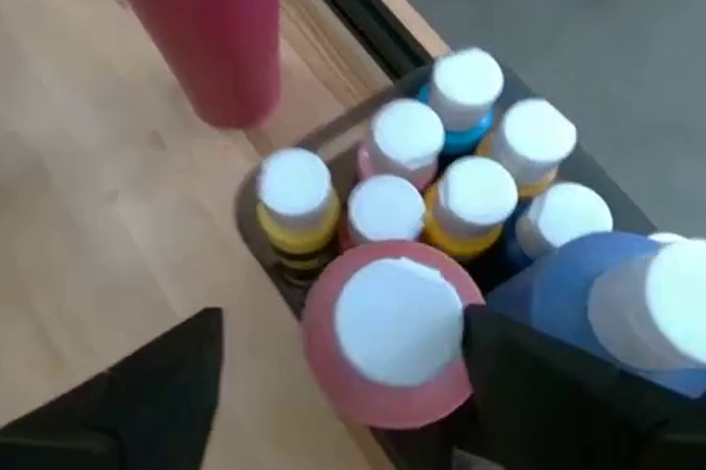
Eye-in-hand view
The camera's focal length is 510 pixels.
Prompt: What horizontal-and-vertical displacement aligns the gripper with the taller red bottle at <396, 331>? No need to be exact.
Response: 1 centimetre right, 0 centimetres down

